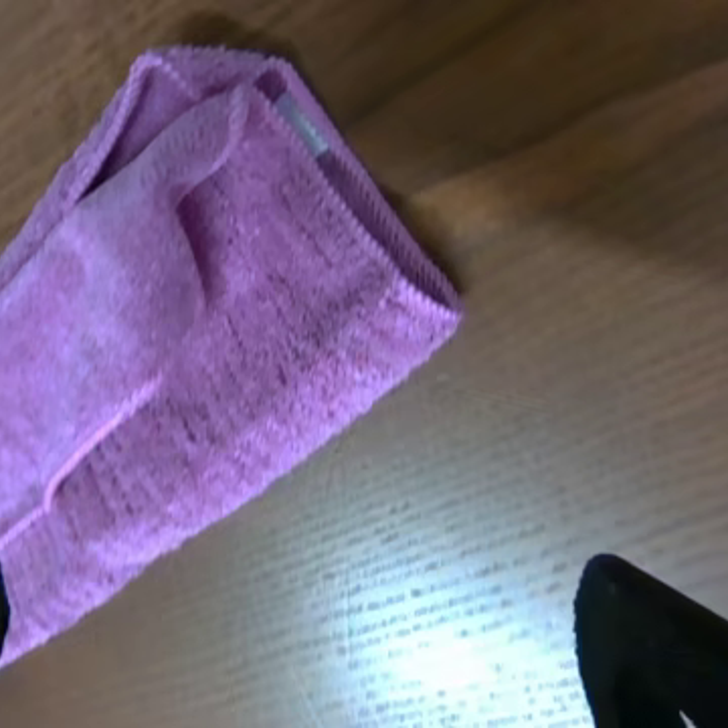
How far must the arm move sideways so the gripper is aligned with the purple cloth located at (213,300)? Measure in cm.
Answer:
2.1 cm left
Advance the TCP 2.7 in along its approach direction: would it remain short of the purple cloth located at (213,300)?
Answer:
yes
